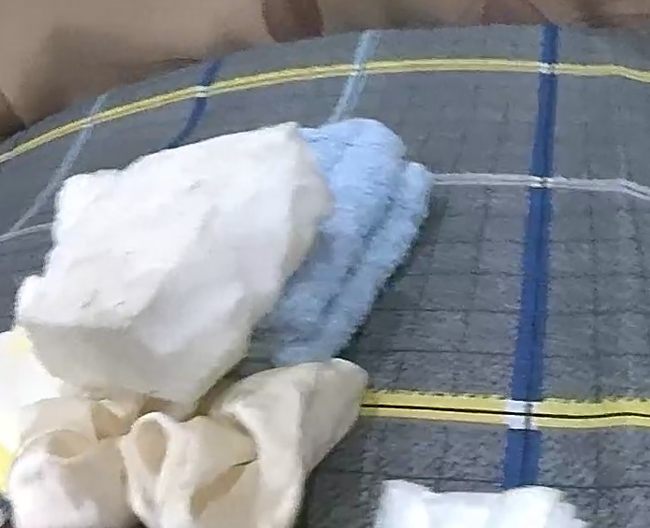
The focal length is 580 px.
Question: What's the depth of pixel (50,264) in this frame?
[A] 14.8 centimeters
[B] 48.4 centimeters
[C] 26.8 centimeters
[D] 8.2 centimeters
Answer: A

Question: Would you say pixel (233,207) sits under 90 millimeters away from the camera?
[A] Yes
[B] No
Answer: B

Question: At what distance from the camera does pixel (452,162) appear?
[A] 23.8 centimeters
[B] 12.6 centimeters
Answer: A

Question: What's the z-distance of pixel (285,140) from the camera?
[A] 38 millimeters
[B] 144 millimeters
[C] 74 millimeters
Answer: B

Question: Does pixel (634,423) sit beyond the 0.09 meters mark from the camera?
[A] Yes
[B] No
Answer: A

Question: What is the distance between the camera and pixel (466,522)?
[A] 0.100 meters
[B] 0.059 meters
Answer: A

